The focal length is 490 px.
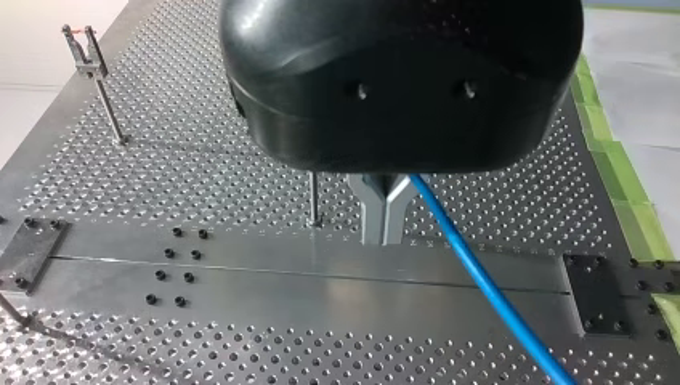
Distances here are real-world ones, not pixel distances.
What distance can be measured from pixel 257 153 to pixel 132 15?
460 mm

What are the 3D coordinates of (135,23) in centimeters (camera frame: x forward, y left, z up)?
(89.1, 37.9, 32.7)

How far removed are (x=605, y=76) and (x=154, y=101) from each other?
0.736 meters

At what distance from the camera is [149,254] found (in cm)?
55.0

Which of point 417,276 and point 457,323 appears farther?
point 417,276

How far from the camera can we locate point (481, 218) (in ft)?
1.969

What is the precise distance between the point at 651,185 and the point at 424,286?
0.369 meters

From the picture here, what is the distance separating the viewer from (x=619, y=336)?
19.63 inches

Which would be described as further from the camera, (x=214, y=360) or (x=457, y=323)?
(x=457, y=323)

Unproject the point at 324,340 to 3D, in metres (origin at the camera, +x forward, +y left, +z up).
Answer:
(0.485, 0.019, -0.137)

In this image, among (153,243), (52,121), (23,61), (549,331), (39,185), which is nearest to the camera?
(549,331)

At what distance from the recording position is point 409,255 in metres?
0.559

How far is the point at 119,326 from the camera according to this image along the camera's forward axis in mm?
490

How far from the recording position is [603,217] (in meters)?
0.608

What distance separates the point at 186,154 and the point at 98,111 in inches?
6.77

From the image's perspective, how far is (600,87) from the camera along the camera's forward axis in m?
0.808

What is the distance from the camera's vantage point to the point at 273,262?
54.8 centimetres

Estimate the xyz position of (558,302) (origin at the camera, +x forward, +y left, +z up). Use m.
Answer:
(0.524, -0.229, -0.106)

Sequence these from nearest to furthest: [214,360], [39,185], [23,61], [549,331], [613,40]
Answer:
[214,360] < [549,331] < [39,185] < [23,61] < [613,40]

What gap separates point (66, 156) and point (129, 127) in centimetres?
8.9

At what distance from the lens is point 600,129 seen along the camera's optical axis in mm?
730

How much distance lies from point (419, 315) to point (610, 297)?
0.211 m
